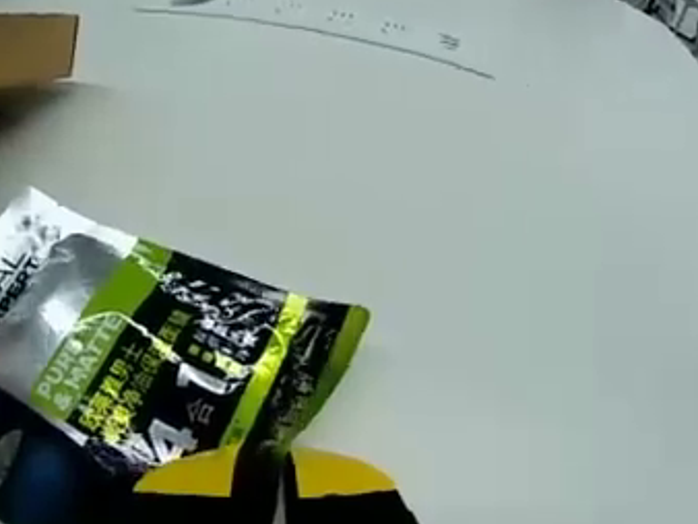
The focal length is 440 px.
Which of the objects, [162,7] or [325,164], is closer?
[325,164]

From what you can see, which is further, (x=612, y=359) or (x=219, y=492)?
(x=612, y=359)

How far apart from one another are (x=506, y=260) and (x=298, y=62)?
0.563ft

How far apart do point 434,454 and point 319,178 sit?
12.4 centimetres

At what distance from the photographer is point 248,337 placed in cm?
14.3

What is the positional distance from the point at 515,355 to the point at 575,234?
0.269 ft

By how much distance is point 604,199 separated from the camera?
218 mm

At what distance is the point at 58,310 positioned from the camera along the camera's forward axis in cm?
13.5

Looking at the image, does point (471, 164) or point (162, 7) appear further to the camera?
point (162, 7)

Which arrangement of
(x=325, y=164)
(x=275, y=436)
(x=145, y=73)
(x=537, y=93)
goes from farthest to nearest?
(x=537, y=93)
(x=145, y=73)
(x=325, y=164)
(x=275, y=436)

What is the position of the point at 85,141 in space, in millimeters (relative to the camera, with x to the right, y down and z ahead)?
(-133, -64, 188)

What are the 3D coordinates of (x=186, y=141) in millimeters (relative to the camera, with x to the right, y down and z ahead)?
(-77, -59, 195)

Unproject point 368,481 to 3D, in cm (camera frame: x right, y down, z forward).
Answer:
(0.6, 4.8, 8.7)

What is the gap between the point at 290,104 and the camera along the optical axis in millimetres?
222

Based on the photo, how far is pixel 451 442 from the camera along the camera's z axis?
0.132 m

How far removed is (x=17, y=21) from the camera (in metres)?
0.142

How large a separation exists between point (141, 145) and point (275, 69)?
0.322 ft

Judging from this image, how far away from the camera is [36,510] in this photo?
0.307 ft

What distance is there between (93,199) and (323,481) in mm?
155

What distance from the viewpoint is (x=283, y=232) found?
0.171 meters

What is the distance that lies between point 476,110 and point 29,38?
25.4 cm

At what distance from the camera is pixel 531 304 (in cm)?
16.9

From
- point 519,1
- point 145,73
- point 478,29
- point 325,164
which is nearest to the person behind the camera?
point 325,164
